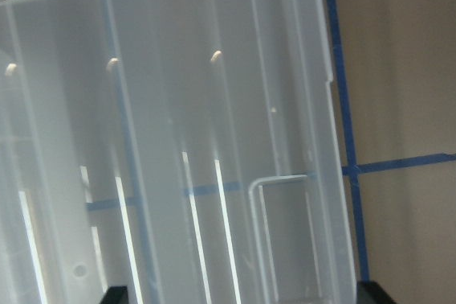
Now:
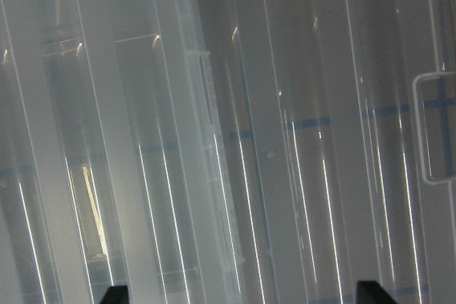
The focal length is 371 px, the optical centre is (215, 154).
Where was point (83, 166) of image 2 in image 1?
out of view
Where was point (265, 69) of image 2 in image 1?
[149, 128]
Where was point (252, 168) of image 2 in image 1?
[136, 240]
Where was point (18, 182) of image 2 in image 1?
out of view
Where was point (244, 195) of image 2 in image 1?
[127, 271]
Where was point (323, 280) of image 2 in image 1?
out of view
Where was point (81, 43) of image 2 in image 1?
out of view
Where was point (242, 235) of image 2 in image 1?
out of view
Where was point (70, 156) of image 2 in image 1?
out of view
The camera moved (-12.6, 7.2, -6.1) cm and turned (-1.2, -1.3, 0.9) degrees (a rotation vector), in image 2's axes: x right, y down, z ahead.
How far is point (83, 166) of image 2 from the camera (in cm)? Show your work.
Same point in image 1: out of view, so can't triangulate
Estimated depth ≈ 45.9 cm
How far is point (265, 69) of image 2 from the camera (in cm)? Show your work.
Same point in image 1: (149, 128)
Lens distortion: small
With the camera's turn undone = (149, 128) rotated by (1.2, 1.3, -0.9) degrees = (157, 121)
Parallax in x = 157 - 265 = -108 px
Pixels from centre = 157 - 215 = -58 px
Depth = (focal length * move right - pixels from centre * move ahead) / parallax = (371 * (-12.6) - (-58) * (-6.1)) / (-108) = (-4674.6 - 353.8) / (-108) = -5028.4 / (-108) = 46.6 cm
